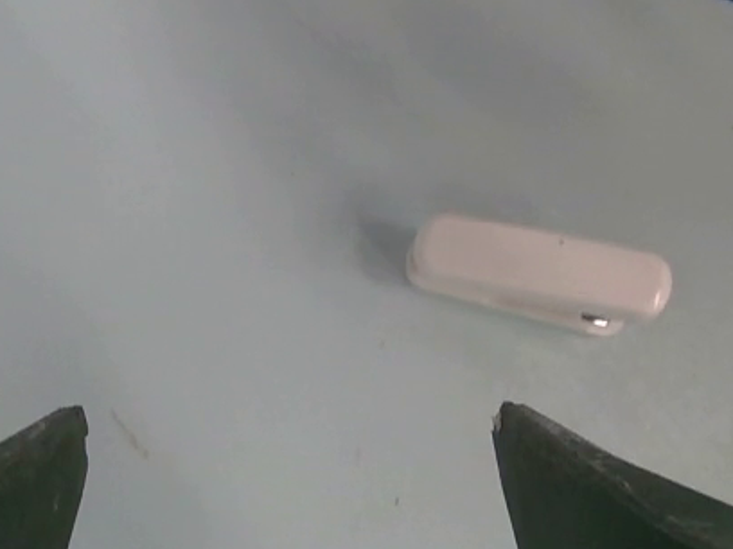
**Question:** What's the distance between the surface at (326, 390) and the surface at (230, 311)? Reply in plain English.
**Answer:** They're about 5.8 centimeters apart.

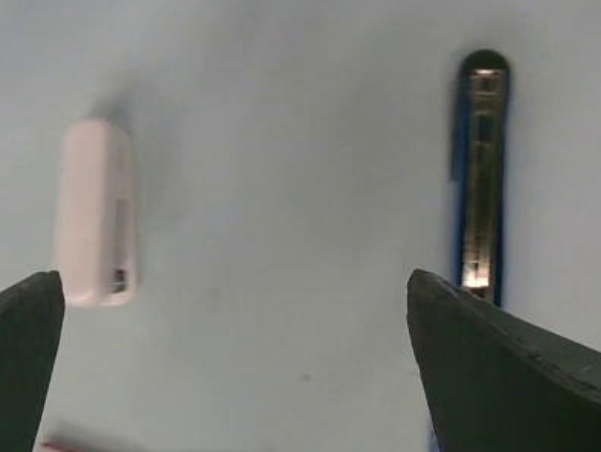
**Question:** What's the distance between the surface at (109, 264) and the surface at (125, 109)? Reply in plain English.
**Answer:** They're about 10.6 centimeters apart.

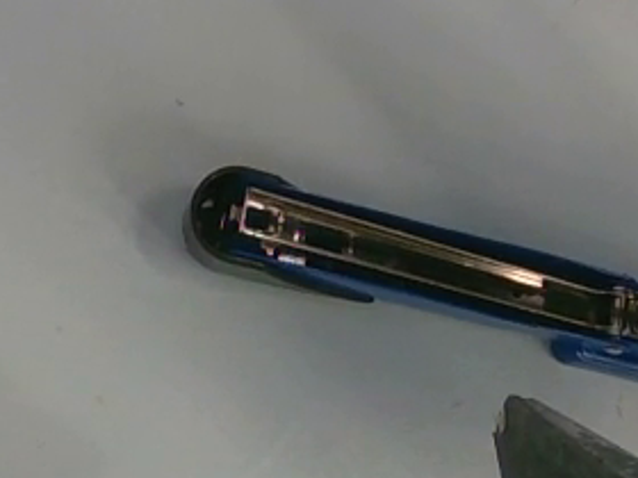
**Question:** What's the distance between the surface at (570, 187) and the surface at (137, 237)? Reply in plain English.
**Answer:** They're about 15.5 centimeters apart.

